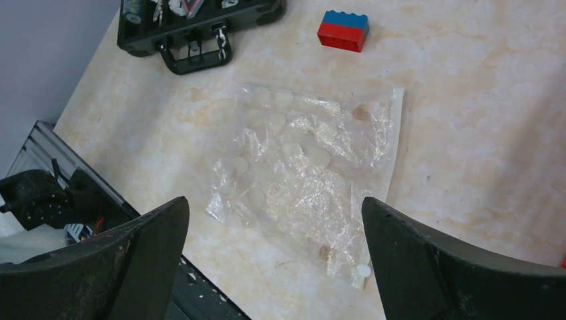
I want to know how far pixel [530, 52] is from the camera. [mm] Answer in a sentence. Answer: Its depth is about 350 millimetres.
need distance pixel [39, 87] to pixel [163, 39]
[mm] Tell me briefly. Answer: approx 376 millimetres
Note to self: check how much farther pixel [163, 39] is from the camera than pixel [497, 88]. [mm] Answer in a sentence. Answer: My estimate is 156 millimetres.
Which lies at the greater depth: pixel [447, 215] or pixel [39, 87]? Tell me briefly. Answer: Pixel [39, 87], by depth.
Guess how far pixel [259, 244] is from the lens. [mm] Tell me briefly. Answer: Estimated at 437 millimetres.
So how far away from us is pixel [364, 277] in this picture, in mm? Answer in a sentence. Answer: I'd say 377 millimetres.
